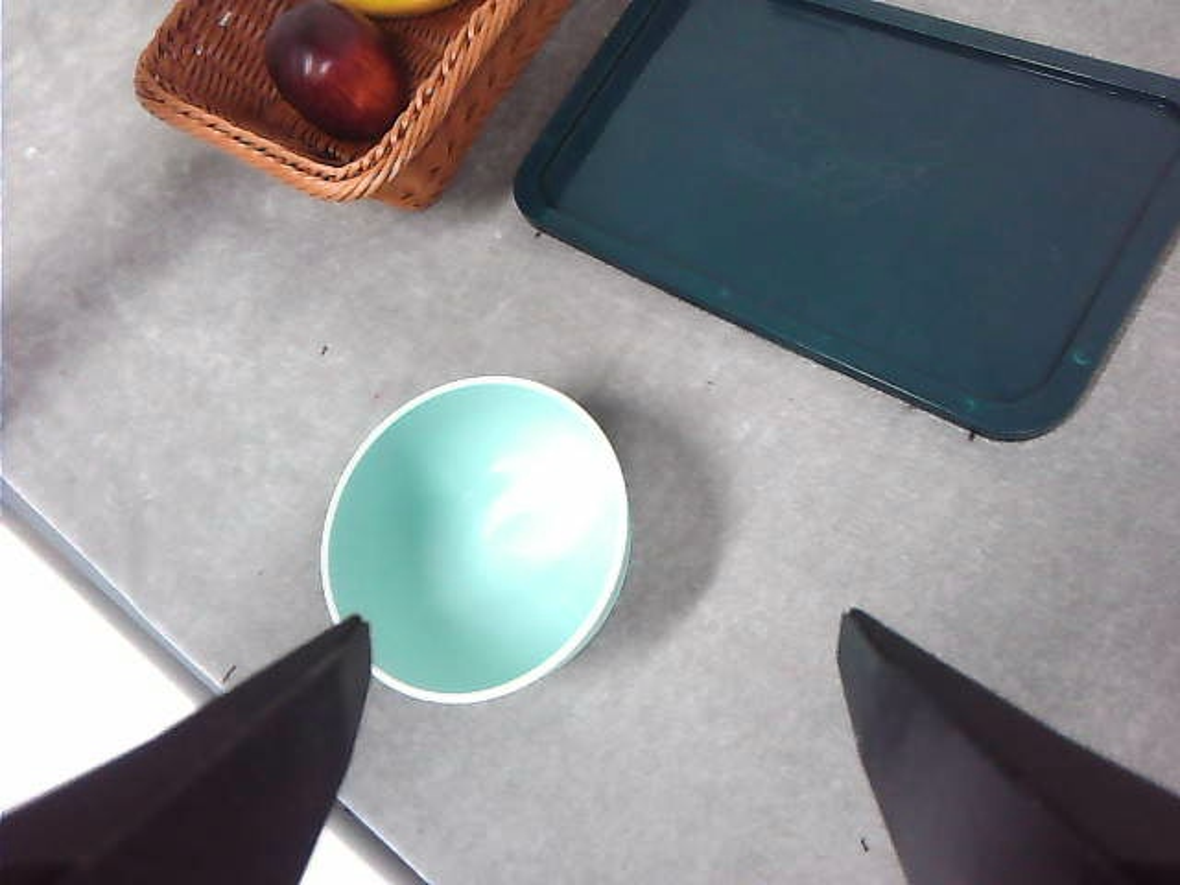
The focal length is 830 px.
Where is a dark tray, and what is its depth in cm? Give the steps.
Location: (867, 194)
Opposite edges: (603, 41), (1146, 289)
Size in pixels = √((1146 − 603)² + (289 − 41)²) = 597 px
True size ≈ 27.4 cm
Distance = focal length × true size / size in pixels = 830 × 27.4 / 597 = 38.1 cm
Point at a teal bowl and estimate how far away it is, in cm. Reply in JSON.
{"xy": [476, 535], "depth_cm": 36.2}
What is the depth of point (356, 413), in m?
0.402
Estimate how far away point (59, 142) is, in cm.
53.8
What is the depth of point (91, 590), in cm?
41.6
